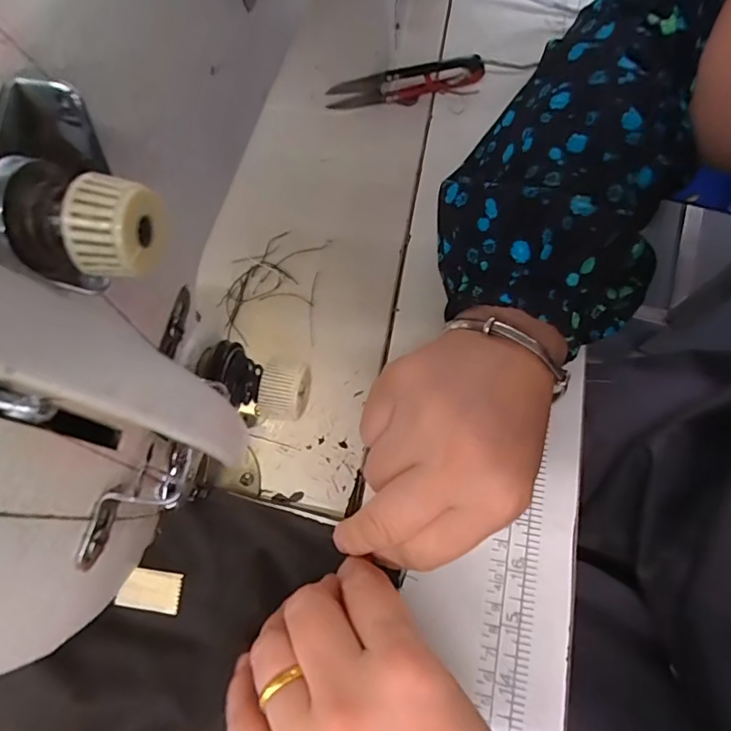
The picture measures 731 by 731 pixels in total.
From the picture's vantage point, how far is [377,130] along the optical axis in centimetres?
33.7

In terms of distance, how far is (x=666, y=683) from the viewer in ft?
1.068

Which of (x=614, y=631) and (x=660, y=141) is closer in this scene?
(x=660, y=141)

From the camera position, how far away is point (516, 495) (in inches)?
7.25

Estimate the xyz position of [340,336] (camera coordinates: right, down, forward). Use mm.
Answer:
(-15, -17, 296)

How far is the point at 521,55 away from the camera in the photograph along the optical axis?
0.380 meters

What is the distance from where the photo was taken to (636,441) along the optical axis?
40.3cm

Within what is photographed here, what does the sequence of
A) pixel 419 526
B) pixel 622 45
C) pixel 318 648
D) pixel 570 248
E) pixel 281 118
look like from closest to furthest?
pixel 318 648 < pixel 419 526 < pixel 570 248 < pixel 622 45 < pixel 281 118

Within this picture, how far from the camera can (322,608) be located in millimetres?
192

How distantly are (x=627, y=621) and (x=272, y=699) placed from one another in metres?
0.296

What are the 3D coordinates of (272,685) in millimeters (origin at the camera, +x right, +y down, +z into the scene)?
(-33, 115, 180)

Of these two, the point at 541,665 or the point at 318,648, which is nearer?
the point at 318,648

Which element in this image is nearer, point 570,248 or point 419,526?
point 419,526

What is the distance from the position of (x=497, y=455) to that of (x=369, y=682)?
8.8 centimetres

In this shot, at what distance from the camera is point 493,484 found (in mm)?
183

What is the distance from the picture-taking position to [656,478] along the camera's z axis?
386 millimetres

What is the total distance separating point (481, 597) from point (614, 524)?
8.67 inches

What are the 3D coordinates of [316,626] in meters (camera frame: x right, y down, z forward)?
(-0.018, 0.096, 0.185)

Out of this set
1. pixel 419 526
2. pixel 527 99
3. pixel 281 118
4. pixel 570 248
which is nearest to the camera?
pixel 419 526

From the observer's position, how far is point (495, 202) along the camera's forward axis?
0.233 meters

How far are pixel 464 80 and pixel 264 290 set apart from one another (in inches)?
7.85

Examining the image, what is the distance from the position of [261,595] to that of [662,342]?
2.852 ft

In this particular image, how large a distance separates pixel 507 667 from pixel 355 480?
4.52 inches
